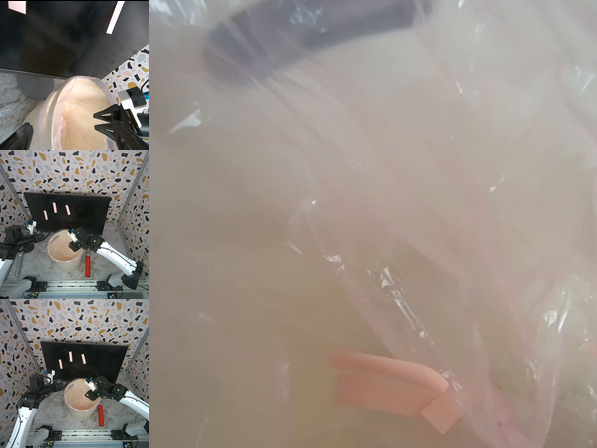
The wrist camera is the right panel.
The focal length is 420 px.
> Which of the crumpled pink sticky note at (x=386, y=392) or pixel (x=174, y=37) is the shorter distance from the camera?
Pixel (x=174, y=37)
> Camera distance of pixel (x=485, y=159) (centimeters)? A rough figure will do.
16 centimeters
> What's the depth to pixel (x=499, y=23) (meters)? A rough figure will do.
0.12 meters
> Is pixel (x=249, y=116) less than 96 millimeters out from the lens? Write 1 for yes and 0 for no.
0
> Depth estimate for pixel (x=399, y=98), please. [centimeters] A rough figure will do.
16 centimeters
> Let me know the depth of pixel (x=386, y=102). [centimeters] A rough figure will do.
16 centimeters
